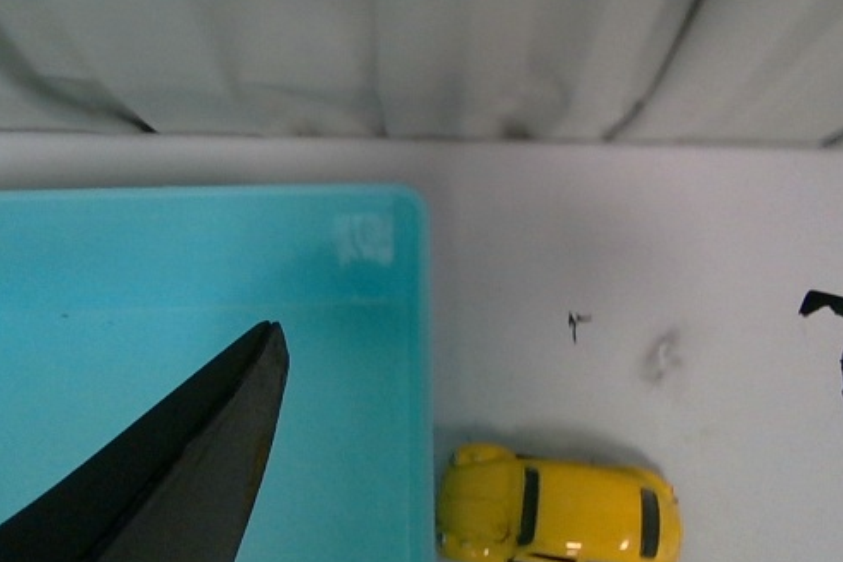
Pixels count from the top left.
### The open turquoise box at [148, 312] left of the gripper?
Yes.

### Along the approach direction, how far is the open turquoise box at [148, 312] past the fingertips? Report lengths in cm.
18.0 cm.

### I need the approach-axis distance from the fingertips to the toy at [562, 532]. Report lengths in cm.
8.4 cm.

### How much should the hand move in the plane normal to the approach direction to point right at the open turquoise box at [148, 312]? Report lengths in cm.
17.5 cm to the left, 15.3 cm down.

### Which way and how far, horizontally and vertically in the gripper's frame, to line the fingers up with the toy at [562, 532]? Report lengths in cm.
2.1 cm to the right, 18.1 cm down.

